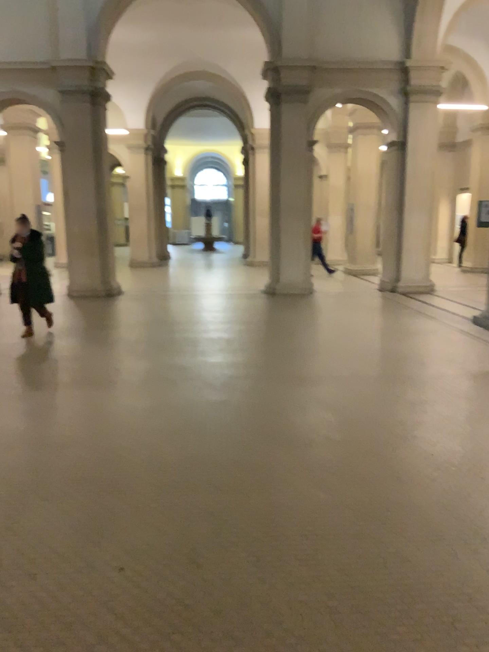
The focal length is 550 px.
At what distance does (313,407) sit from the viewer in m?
4.46

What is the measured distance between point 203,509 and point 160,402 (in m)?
1.75

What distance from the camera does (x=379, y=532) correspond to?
107 inches

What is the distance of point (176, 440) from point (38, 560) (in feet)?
4.63

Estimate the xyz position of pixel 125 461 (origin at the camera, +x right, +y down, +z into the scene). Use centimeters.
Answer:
(-76, 91, 349)

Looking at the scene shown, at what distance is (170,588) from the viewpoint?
90.9 inches

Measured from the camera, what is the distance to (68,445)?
3.73m

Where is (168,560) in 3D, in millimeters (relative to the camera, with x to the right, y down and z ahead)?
(-344, 1103, 2492)

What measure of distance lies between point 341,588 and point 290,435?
1.63m

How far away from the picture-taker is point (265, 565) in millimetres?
2457

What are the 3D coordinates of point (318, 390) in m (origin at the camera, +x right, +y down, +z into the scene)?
(0.67, 0.64, 4.90)

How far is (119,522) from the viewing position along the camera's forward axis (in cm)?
280

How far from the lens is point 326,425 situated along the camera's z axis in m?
4.09

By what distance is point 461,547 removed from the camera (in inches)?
102

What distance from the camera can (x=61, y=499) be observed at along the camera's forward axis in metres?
3.03

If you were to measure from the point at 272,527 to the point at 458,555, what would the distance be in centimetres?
88

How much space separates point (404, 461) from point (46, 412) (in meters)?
2.76
